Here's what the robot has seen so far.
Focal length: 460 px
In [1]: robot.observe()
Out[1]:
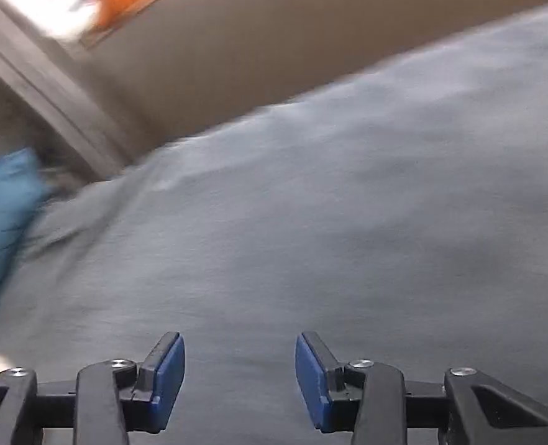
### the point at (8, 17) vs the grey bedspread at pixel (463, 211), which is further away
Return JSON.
{"result": "point at (8, 17)"}

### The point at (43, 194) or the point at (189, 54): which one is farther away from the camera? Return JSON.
{"result": "point at (189, 54)"}

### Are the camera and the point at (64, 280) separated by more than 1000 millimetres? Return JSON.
{"result": false}

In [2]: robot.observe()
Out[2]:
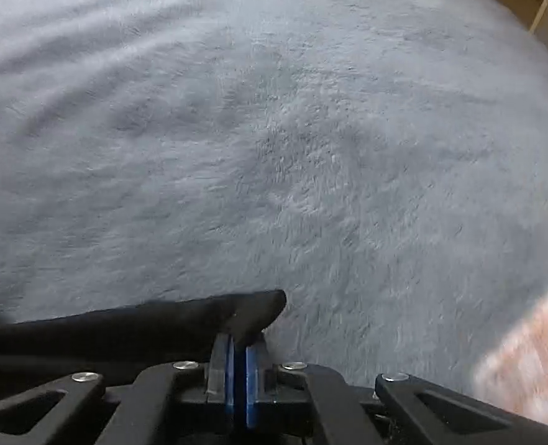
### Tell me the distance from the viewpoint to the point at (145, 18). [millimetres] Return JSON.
{"result_mm": 273}

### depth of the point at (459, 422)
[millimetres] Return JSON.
{"result_mm": 71}

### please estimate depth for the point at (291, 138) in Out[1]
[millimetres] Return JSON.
{"result_mm": 483}

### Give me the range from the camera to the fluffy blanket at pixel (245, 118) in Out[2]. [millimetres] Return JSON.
{"result_mm": 234}

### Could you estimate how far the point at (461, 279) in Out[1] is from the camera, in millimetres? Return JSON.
{"result_mm": 268}

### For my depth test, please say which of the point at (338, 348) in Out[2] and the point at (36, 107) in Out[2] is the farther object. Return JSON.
{"result": "point at (36, 107) in Out[2]"}

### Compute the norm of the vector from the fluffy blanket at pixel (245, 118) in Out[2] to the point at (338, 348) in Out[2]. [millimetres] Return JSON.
{"result_mm": 125}

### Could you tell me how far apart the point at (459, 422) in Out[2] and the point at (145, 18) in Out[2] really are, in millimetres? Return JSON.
{"result_mm": 286}

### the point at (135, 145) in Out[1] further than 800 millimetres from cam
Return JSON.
{"result": true}

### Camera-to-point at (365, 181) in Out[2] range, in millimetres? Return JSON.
{"result_mm": 223}

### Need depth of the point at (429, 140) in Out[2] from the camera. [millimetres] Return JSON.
{"result_mm": 249}

